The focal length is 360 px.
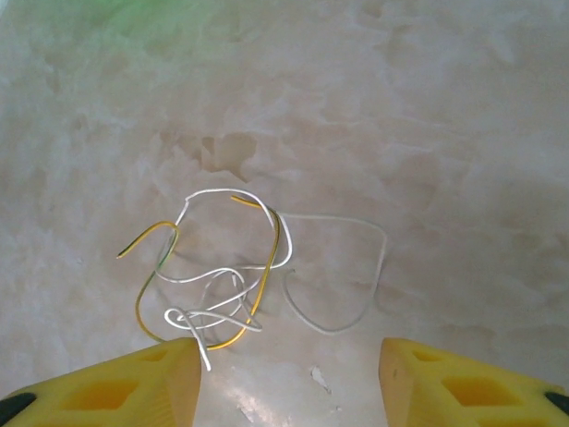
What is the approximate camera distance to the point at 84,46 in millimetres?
303

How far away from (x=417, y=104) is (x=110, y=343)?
21.5 cm

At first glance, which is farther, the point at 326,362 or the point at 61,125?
the point at 61,125

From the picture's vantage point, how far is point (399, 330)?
0.490 ft

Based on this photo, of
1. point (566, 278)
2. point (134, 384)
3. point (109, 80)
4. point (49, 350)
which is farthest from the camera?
point (109, 80)

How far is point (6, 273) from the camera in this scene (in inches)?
10.85

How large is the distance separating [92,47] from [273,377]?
0.29m

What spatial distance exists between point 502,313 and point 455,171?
60 millimetres

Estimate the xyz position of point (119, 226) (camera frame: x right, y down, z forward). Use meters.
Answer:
(-0.106, 0.009, 0.235)

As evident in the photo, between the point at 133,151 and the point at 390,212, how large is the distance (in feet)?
0.58

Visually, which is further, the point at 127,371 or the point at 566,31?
the point at 566,31

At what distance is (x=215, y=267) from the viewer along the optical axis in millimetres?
195

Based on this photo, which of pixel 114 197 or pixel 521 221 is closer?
pixel 521 221

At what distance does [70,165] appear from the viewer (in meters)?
0.27

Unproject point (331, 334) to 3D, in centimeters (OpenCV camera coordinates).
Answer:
(2.1, 5.4, 16.1)

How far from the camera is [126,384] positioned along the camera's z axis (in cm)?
7.0

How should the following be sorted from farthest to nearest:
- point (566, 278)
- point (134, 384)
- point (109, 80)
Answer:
point (109, 80), point (566, 278), point (134, 384)

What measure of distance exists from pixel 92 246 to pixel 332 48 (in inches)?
7.66

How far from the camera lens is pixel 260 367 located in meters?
0.17

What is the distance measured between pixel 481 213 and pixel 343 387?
9.3 cm

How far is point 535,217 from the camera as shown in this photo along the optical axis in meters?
0.14

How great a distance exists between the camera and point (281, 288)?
0.18 metres

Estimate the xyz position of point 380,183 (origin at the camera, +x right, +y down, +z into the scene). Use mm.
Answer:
(44, -14, 168)
